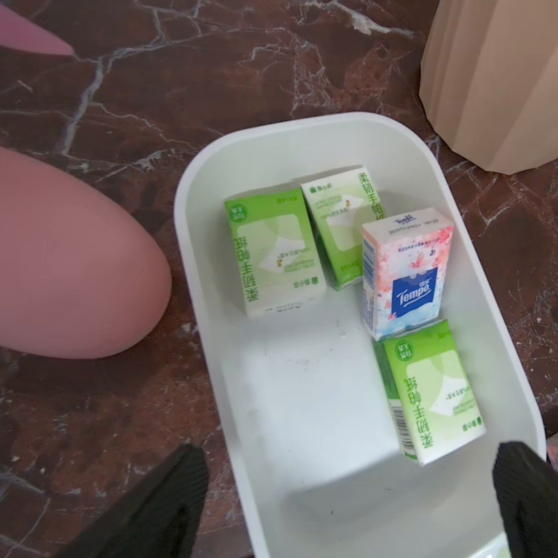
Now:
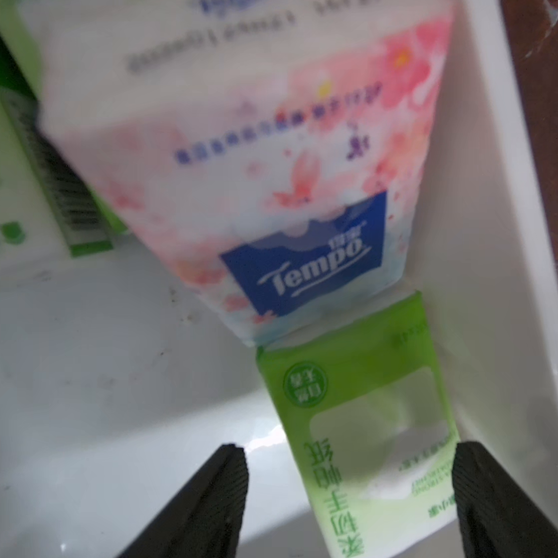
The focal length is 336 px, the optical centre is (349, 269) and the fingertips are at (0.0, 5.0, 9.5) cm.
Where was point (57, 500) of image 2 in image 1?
[274, 424]
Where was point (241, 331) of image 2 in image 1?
[381, 323]
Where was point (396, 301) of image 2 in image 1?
[437, 322]
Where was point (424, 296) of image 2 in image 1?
[448, 322]
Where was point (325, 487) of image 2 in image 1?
[413, 403]
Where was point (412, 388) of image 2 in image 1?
[448, 358]
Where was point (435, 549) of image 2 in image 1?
[475, 459]
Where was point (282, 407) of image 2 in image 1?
[393, 361]
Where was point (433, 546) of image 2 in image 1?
[473, 455]
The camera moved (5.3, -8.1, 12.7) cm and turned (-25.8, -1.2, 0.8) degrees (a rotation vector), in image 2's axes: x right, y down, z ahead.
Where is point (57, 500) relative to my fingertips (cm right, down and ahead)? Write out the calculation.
In image 1: (274, 424)
Lens distortion: small
Without the rotation = (274, 424) rotated by (25.8, 1.2, -0.8) degrees = (289, 264)
Shift in y = 264 - 500 = -236 px
Pixels from centre = 264 - 269 = -5 px
Depth = (focal length * move down - pixels from centre * move ahead) / shift = (336 * (-8.1) - (-5) * 12.7) / (-236) = (-2721.6 - (-63.5)) / (-236) = -2658.1 / (-236) = 11.3 cm
Right of the camera: about -9.9 cm
Down from the camera: about 7.3 cm
Offset = (right, down, depth) - fingertips = (-9.9, 7.3, 11.3) - (0.0, 5.0, 9.5) = (-9.9, 2.3, 1.8) cm
Between the fingers? no
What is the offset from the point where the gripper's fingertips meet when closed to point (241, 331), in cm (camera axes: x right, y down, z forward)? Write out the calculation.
In image 1: (381, 323)
Lens distortion: small
Without the rotation = (381, 323) rotated by (25.8, 1.2, -0.8) degrees = (389, 168)
Shift in y = 168 - 331 = -163 px
Pixels from centre = 168 - 269 = -101 px
Depth = (focal length * move down - pixels from centre * move ahead) / shift = (336 * (-8.1) - (-101) * 12.7) / (-163) = (-2721.6 - (-1282.7)) / (-163) = -1438.9 / (-163) = 8.8 cm
Right of the camera = (x - centre x) * depth / focal length = (241 - 349) * 8.8 / 336 = -2.8 cm
Down from the camera = (y - centre y) * depth / focal length = (331 - 269) * 8.8 / 336 = 1.6 cm
Offset = (right, down, depth) - fingertips = (-2.8, 1.6, 8.8) - (0.0, 5.0, 9.5) = (-2.8, -3.4, -0.7) cm
Between the fingers? no
